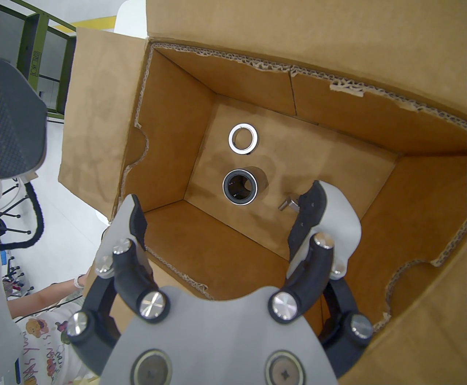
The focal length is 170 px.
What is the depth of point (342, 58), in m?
0.098
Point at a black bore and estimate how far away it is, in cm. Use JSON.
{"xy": [240, 187], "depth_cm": 27.2}
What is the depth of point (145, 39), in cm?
16.4
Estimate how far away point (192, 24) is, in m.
0.135
